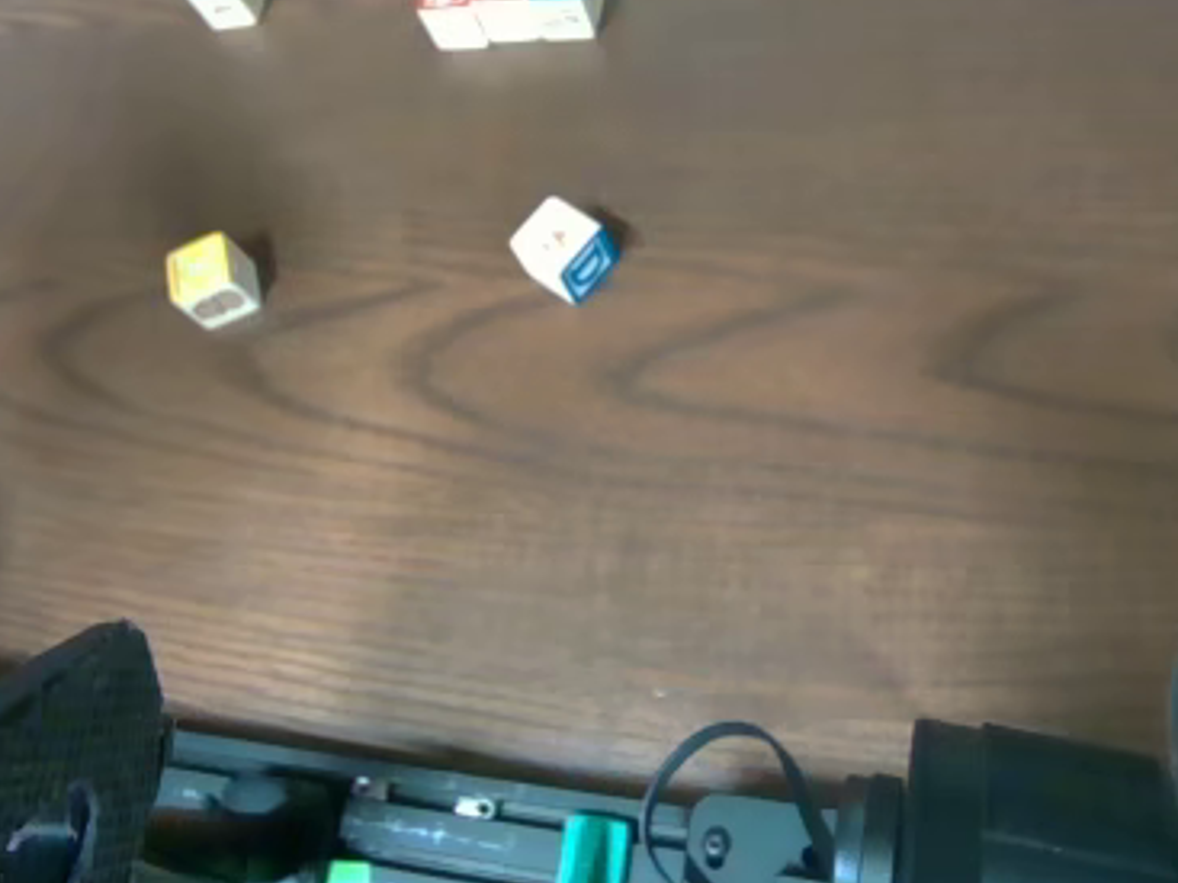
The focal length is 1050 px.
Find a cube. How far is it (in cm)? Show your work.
Pixel: (213, 274)
Endpoints: (172, 297), (255, 264)
Apparent size = √((255 − 172)² + (297 − 264)²) = 89 px
True size ≈ 4.1 cm
Depth = focal length × true size / apparent size = 1050 × 4.1 / 89 = 48.4 cm
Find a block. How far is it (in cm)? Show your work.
Pixel: (563, 242)
Endpoints: (532, 215), (600, 284)
Apparent size = √((600 − 532)² + (284 − 215)²) = 97 px
True size ≈ 4.3 cm
Depth = focal length × true size / apparent size = 1050 × 4.3 / 97 = 46.5 cm
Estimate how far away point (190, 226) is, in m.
0.549
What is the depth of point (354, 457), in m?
0.462
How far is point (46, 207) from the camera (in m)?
0.580
